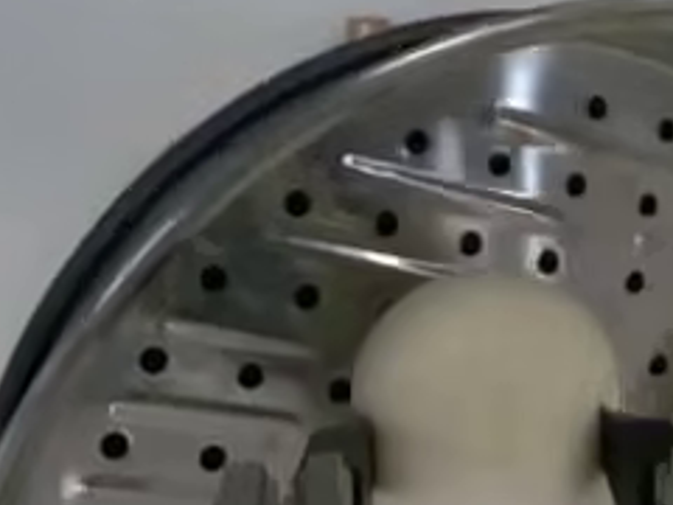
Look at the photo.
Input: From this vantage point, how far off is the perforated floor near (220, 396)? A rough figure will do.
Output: That's 24 cm.
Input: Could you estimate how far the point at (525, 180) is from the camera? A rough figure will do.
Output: The depth is 25 cm.
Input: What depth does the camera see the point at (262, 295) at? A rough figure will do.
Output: That's 24 cm.
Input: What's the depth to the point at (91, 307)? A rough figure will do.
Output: Roughly 21 cm.
